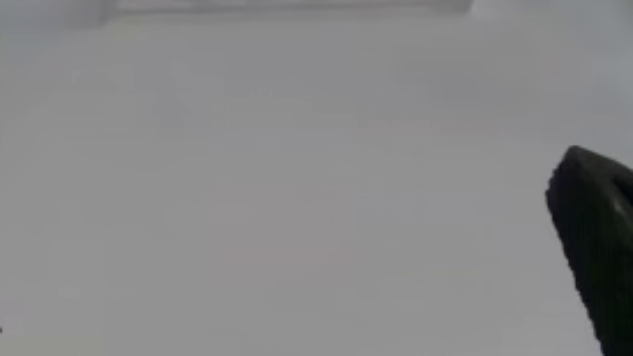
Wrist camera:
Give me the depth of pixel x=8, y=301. About 284 mm from the camera.
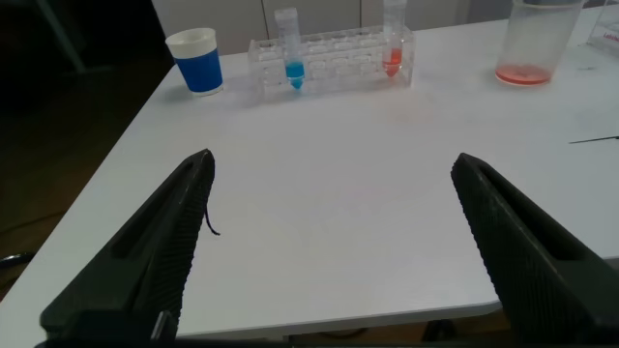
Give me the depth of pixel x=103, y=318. About 61 mm from the camera.
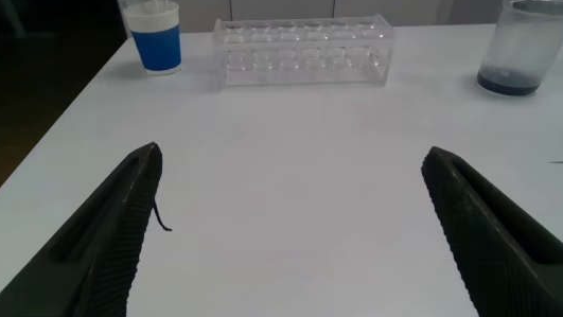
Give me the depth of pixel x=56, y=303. About 58 mm from the camera.
